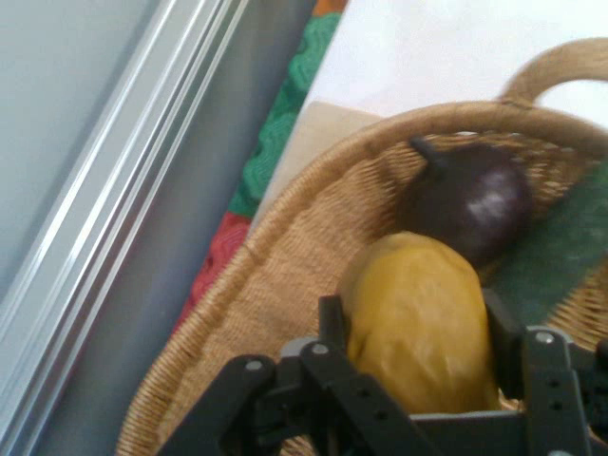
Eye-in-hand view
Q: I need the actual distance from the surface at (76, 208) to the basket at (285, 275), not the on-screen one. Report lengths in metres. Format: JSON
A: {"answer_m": 0.248}
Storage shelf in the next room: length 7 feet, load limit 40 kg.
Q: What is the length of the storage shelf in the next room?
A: 7 feet
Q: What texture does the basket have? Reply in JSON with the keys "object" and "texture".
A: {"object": "basket", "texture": "woven"}
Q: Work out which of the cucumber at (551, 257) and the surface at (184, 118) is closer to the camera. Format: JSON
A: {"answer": "cucumber at (551, 257)"}
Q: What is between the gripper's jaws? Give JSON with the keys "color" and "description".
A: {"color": "yellow", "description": "rounded fruit or vegetable"}
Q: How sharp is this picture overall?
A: The picture is somewhat soft and blurry, without much fine detail.
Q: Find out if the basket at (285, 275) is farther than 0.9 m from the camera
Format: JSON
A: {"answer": false}
